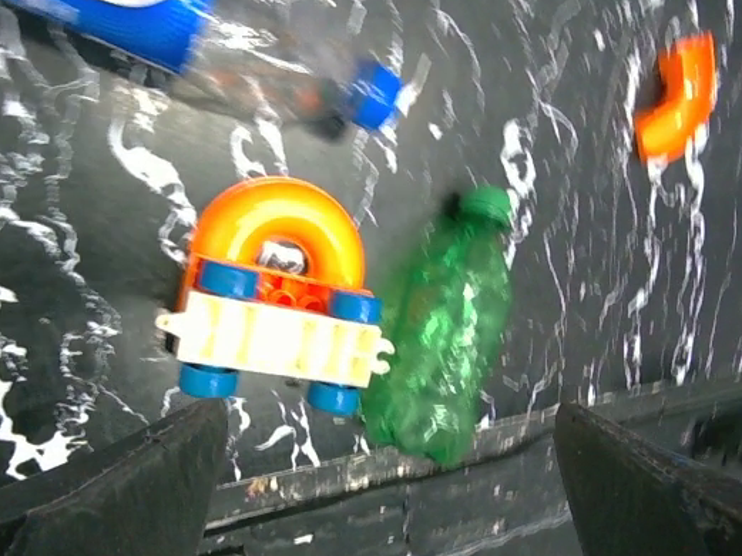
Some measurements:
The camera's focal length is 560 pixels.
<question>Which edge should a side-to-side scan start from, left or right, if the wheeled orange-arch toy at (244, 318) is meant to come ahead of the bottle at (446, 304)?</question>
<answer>left</answer>
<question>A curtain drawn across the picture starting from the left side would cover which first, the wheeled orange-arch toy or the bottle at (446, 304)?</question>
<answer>the wheeled orange-arch toy</answer>
